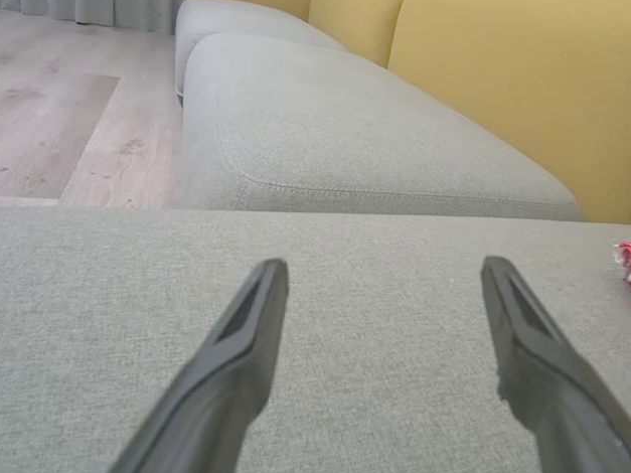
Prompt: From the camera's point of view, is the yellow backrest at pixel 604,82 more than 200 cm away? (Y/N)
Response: N

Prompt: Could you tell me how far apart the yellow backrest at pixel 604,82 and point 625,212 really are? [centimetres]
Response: 21.7 cm

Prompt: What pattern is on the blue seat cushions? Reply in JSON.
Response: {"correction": "The seat cushions are grey, not blue", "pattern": "none, plain"}

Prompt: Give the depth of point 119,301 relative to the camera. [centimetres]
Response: 26.7 cm

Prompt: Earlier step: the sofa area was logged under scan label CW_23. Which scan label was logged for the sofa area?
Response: CW_23

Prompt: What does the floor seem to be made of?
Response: The floor seems to be made of wood or wood-look planks.

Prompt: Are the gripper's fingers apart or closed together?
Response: Apart

